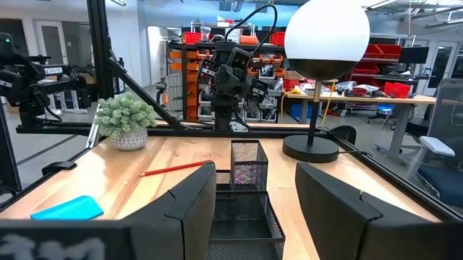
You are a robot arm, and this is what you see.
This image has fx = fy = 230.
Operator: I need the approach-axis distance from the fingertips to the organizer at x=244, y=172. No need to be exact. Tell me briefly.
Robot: 23 centimeters along the approach axis.
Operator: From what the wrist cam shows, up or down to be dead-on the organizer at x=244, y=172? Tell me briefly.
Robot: The answer is down.
